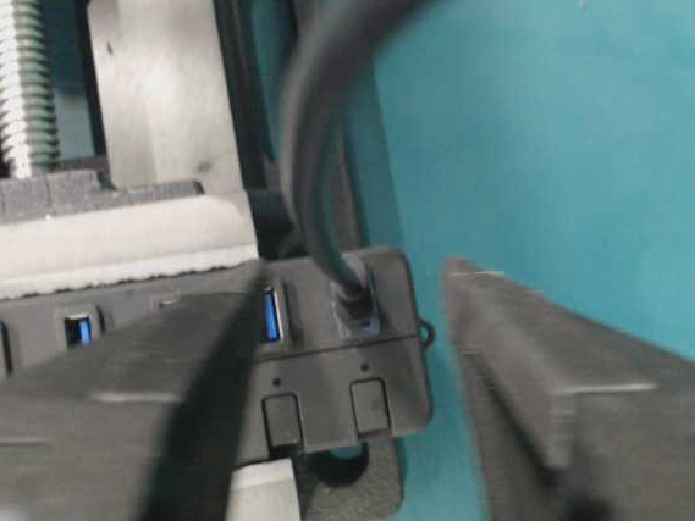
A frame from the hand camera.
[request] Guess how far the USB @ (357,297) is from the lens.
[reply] 167 mm.
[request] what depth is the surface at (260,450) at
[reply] 179 mm.
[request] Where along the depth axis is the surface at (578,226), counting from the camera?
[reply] 259 mm.
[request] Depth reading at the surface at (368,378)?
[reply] 186 mm.
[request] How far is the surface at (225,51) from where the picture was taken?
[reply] 218 mm.
